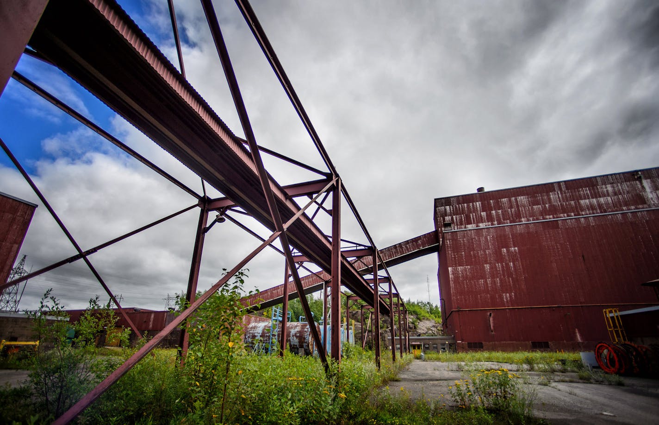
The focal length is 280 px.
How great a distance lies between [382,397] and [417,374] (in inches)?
239

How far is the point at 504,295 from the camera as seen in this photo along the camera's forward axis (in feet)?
63.5

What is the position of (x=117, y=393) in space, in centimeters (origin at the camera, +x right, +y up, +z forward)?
(-268, -228, 349)

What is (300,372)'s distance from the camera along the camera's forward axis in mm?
4891

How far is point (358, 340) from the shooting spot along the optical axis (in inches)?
1217

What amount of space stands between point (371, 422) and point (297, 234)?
4.04 metres

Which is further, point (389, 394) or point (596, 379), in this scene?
point (596, 379)

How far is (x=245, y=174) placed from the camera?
4.77m

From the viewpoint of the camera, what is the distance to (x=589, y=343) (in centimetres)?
1700

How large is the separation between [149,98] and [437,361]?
1869cm

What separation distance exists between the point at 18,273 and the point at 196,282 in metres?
22.9

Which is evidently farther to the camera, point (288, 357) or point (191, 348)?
point (288, 357)

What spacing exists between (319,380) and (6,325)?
15.8 m

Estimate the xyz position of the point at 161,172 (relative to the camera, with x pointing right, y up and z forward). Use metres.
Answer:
(-3.31, 0.80, 5.46)

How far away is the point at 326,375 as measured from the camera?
189 inches

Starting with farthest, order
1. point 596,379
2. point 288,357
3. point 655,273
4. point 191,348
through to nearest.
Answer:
point 655,273 → point 596,379 → point 288,357 → point 191,348

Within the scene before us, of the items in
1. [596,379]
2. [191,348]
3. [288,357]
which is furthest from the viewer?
[596,379]

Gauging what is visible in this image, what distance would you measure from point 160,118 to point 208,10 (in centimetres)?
162

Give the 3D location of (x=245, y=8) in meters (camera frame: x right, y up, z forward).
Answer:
(-1.06, 2.58, 3.49)

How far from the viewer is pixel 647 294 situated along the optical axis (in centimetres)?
1722

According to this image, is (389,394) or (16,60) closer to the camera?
(16,60)

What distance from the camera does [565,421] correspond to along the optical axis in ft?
14.6

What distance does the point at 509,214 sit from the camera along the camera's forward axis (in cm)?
2128
